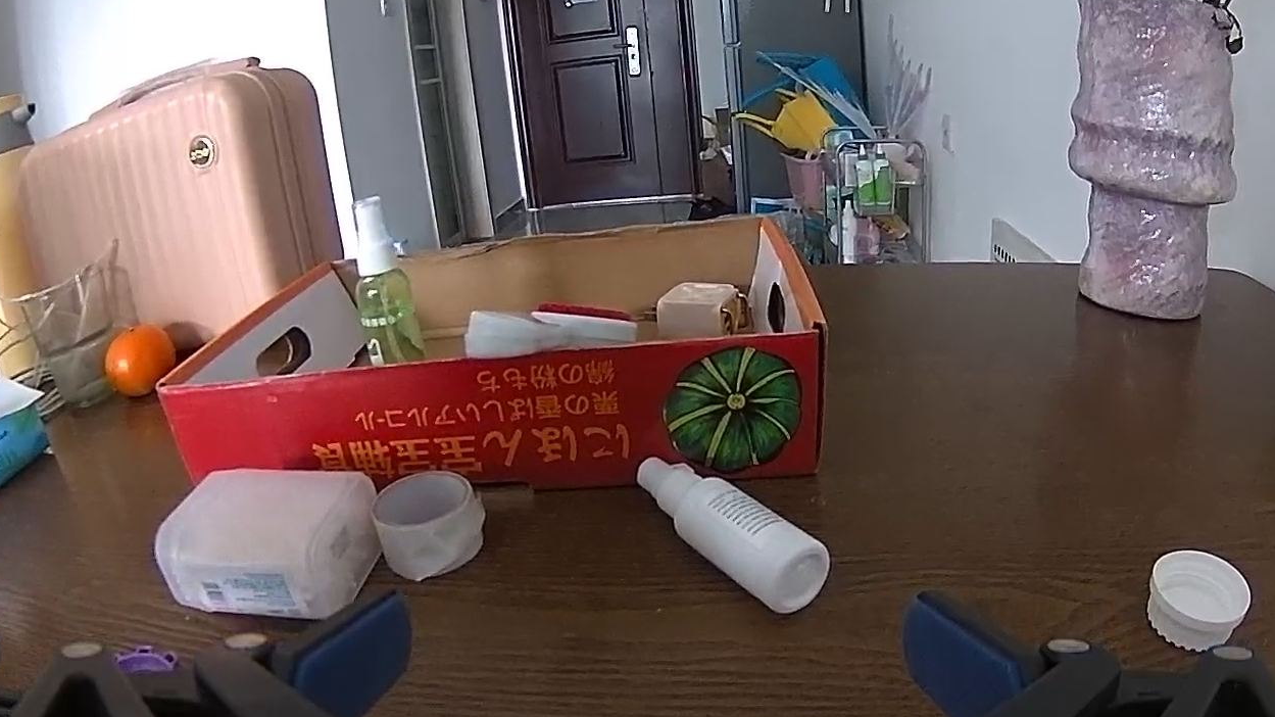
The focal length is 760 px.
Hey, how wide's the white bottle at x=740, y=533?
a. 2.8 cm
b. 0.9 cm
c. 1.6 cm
a
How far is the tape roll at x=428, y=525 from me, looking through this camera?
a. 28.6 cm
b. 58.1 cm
a
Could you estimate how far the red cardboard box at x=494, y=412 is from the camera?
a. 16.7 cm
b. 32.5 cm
b
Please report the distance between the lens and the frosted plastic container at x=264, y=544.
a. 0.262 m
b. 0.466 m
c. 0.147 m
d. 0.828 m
a
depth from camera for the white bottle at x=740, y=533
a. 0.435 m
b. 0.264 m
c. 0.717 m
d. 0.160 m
b
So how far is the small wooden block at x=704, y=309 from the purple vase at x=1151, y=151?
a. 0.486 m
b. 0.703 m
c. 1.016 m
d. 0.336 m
d
